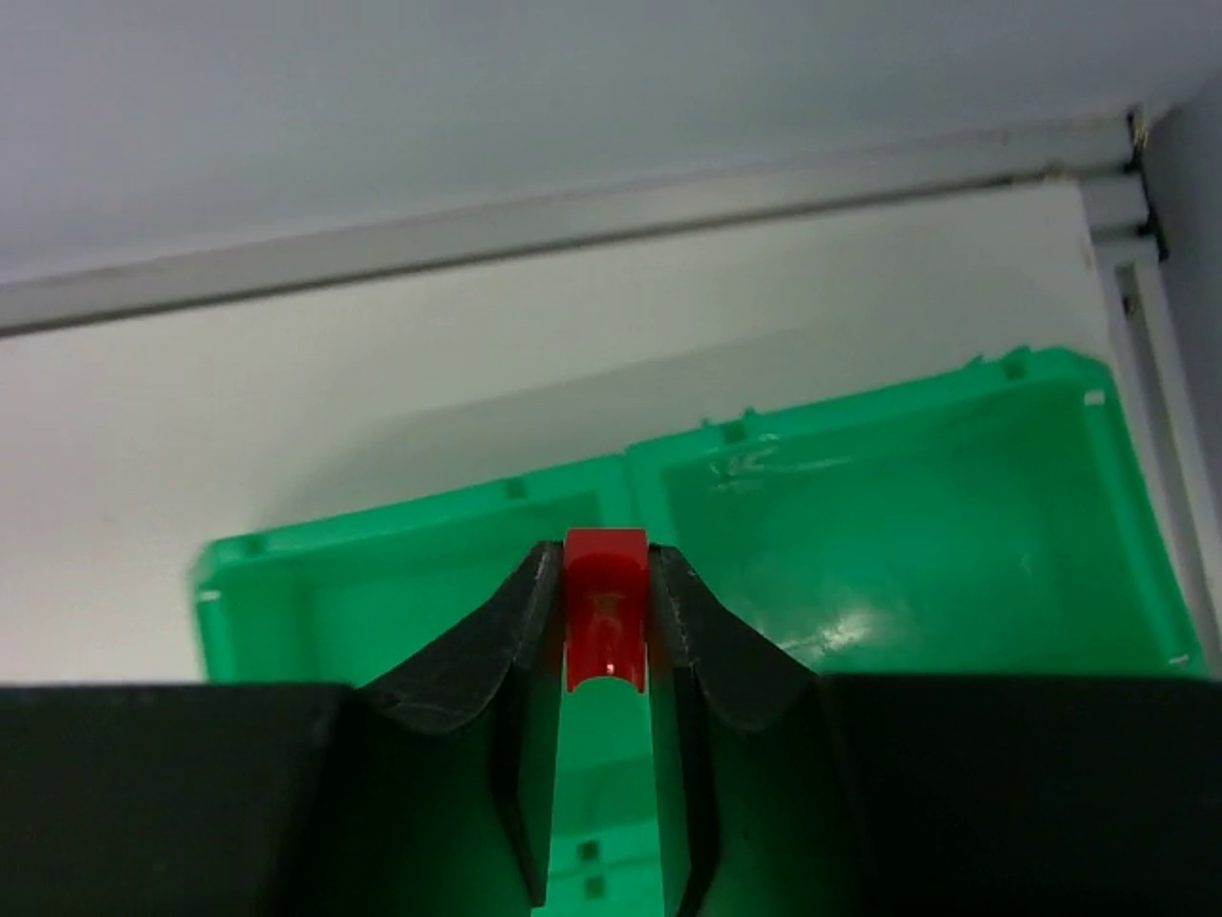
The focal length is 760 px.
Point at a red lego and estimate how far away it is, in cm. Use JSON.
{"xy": [606, 614], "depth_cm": 13.0}
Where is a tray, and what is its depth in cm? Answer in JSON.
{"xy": [955, 516], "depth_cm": 30.0}
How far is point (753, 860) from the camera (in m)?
0.046
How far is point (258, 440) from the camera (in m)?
0.332
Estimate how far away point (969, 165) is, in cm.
33.6
